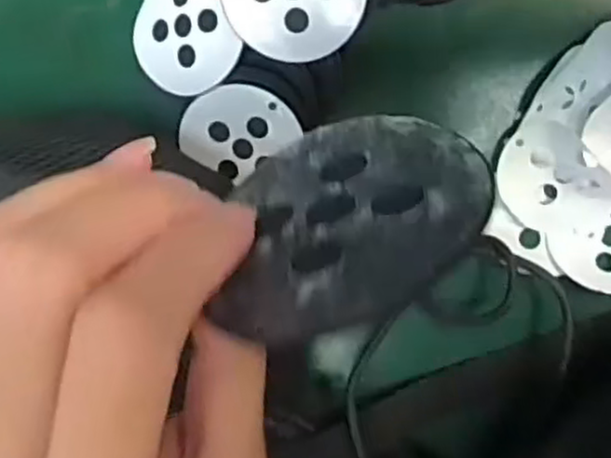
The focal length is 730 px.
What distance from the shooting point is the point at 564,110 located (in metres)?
0.340

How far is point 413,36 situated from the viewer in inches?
14.78

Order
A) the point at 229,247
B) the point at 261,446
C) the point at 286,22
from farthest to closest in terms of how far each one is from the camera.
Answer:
the point at 286,22, the point at 261,446, the point at 229,247

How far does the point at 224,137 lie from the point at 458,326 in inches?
5.80

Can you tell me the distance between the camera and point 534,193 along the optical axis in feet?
1.124

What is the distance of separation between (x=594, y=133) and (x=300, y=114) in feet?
0.444

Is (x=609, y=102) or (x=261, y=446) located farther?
(x=609, y=102)

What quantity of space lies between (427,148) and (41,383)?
0.085 meters

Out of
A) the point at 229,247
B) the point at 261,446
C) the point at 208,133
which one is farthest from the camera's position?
the point at 208,133

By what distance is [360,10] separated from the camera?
313 mm

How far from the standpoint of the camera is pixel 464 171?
140mm

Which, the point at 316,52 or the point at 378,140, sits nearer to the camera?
the point at 378,140

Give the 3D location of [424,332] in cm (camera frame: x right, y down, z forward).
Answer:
(5.9, 5.2, 36.0)

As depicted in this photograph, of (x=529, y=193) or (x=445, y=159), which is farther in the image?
(x=529, y=193)

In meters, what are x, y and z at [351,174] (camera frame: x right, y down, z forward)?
(0.010, -0.011, 0.152)

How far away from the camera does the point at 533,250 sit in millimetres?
346

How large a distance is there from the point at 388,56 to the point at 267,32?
88 mm

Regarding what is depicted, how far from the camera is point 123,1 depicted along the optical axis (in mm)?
354

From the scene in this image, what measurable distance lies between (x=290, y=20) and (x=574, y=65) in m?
0.134

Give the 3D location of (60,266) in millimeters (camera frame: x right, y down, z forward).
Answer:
(-40, 6, 119)

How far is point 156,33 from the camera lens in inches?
13.47

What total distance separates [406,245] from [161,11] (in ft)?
0.822

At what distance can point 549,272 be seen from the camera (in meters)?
0.341
